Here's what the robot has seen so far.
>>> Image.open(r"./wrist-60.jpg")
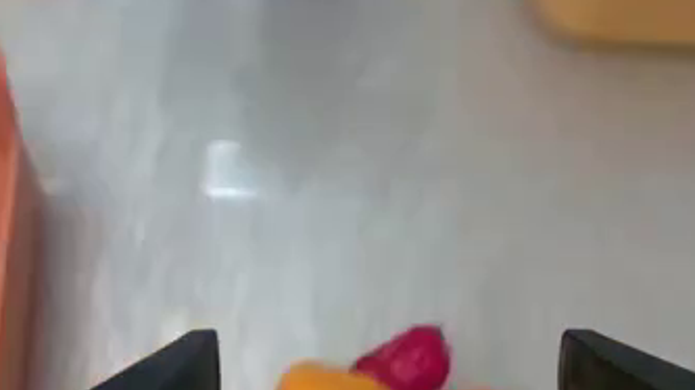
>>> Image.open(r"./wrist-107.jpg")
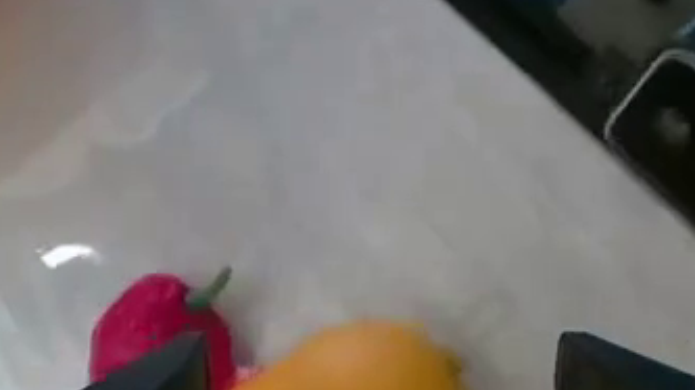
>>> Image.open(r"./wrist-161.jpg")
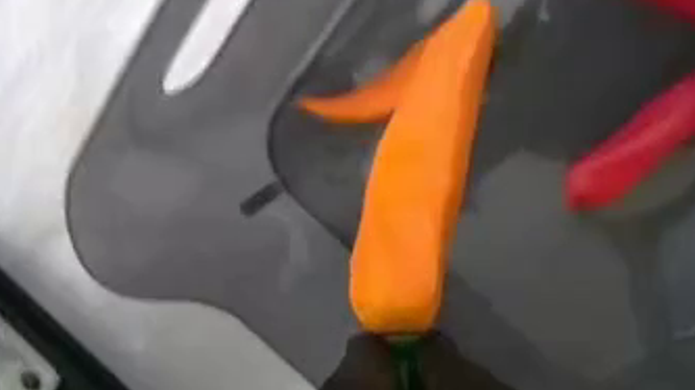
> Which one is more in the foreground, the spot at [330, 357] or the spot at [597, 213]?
The spot at [597, 213].
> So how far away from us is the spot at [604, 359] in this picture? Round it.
About 20 cm.
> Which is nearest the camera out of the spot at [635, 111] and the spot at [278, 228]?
The spot at [635, 111].
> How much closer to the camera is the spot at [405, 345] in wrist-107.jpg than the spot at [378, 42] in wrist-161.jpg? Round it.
6 cm.
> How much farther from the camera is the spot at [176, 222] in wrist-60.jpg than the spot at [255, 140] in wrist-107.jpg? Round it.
9 cm.
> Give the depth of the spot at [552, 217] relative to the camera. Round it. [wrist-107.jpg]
About 17 cm.
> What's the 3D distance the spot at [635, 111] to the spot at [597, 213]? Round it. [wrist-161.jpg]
About 3 cm.
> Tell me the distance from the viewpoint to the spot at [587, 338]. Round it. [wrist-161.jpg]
About 20 cm.
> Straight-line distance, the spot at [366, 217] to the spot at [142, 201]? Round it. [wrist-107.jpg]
About 6 cm.
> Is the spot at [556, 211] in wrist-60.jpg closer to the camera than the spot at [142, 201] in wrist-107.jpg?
Nope.
